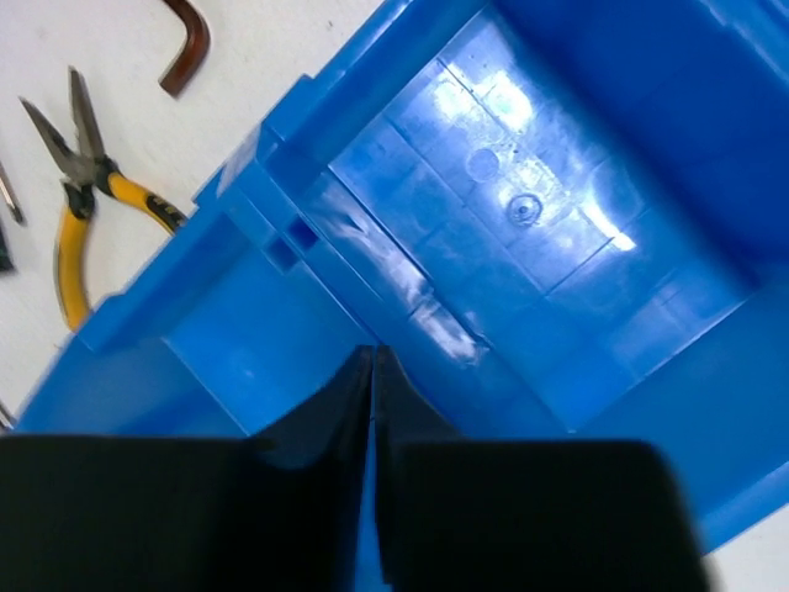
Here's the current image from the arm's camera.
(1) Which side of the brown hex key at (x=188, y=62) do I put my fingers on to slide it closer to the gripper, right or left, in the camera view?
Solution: Left
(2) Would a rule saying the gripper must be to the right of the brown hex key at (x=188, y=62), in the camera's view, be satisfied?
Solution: Yes
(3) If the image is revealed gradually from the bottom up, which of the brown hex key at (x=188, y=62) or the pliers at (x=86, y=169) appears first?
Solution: The pliers
